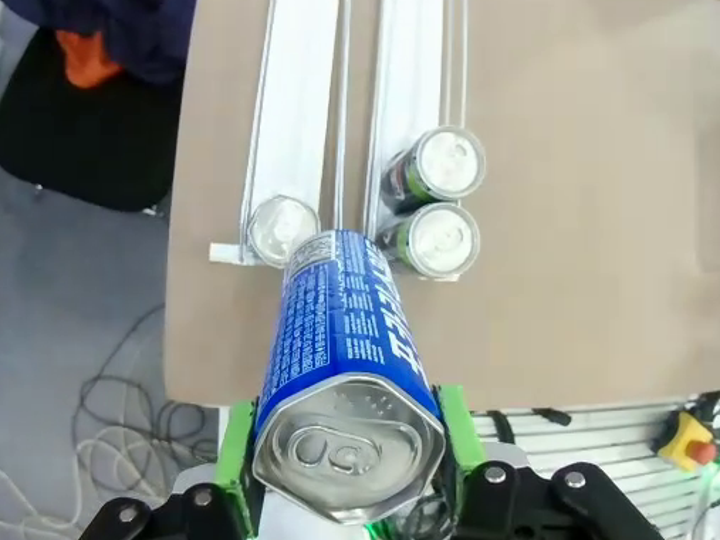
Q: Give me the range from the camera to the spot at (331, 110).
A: approx. 50.2 centimeters
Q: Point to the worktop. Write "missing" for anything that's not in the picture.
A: (554, 124)
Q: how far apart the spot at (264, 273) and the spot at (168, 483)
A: approx. 115.2 centimeters
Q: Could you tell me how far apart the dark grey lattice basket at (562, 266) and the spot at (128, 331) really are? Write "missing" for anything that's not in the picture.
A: missing
